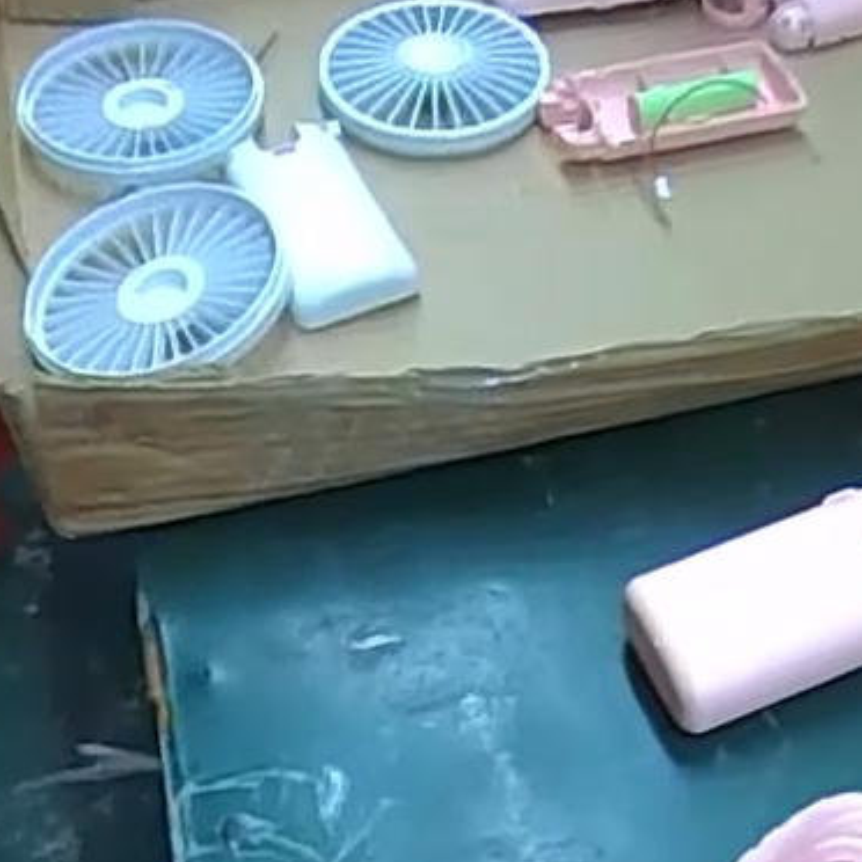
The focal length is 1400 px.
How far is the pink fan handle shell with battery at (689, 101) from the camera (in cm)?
52.6
